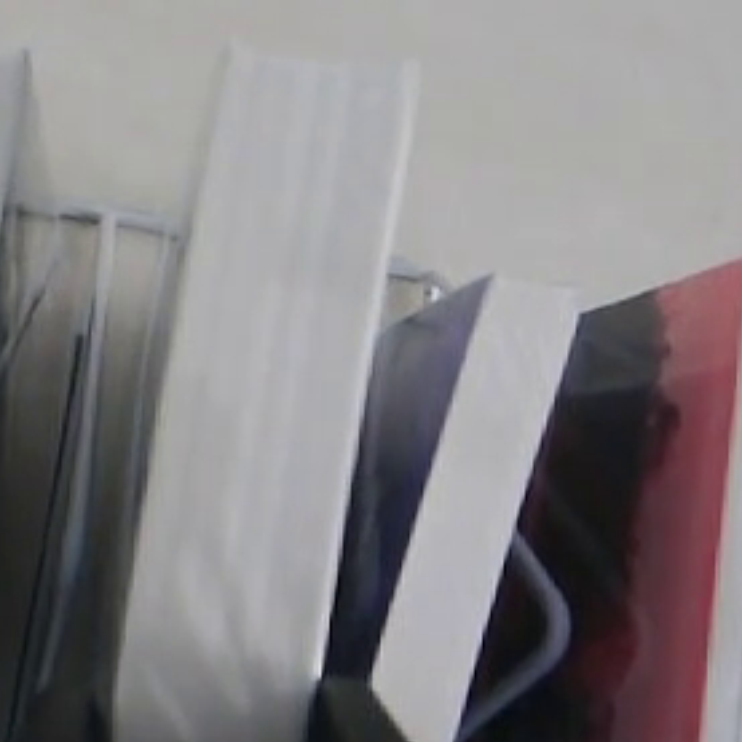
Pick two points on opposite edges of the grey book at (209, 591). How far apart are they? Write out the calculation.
Physical span ≈ 1.6 cm
Opposite edges: (130, 581), (327, 608)
Apparent span = sqrt((327 - 130)^2 + (608 - 581)^2) = 199 px
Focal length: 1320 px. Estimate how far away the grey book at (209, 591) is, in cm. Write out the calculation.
Depth = focal length * physical span / apparent span = 1320 * 1.6 / 199 = 10.6 cm
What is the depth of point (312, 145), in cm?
11.0
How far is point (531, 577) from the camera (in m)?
0.201
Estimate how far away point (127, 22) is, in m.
0.380
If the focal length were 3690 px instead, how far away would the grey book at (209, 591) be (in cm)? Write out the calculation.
Depth = focal length * physical span / apparent span = 3690 * 1.6 / 199 = 29.7 cm
